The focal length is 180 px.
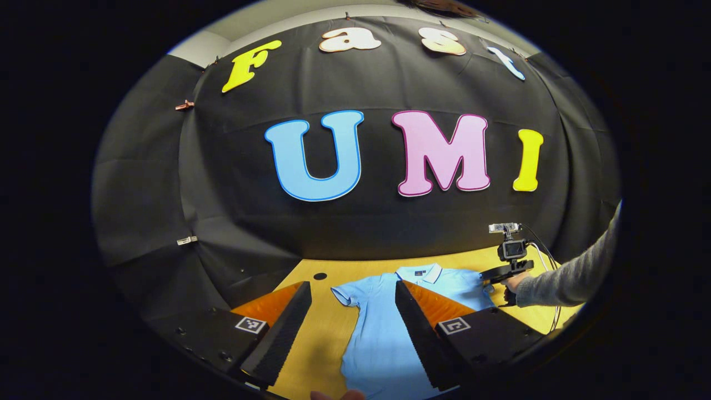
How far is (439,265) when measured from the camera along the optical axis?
600 millimetres

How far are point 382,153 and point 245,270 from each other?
0.78 meters

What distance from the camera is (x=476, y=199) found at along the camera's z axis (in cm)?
54.6

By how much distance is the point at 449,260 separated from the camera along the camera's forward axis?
0.62 metres

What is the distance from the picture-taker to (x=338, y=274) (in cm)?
63.4

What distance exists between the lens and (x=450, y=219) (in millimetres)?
587

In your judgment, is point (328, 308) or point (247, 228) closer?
point (328, 308)

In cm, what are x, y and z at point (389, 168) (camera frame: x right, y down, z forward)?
(10.8, -12.6, 54.3)

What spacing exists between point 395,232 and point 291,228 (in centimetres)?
39.4

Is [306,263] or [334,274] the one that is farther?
[306,263]

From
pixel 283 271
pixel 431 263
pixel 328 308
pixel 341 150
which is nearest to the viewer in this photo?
pixel 328 308

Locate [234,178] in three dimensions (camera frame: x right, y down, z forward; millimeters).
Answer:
(-470, -114, 572)

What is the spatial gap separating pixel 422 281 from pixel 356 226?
32.5cm

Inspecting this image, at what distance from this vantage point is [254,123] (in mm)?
515

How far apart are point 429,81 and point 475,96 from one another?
18.8 centimetres

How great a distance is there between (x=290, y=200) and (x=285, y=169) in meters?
0.13

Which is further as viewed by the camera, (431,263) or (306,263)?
(306,263)

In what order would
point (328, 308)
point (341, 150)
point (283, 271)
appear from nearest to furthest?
point (328, 308)
point (341, 150)
point (283, 271)

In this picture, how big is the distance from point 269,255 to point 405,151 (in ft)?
2.35

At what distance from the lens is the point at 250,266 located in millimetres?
653

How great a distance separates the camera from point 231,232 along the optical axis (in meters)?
0.62

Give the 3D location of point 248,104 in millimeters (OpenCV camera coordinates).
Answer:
(-414, -437, 496)

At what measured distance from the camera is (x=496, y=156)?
479mm
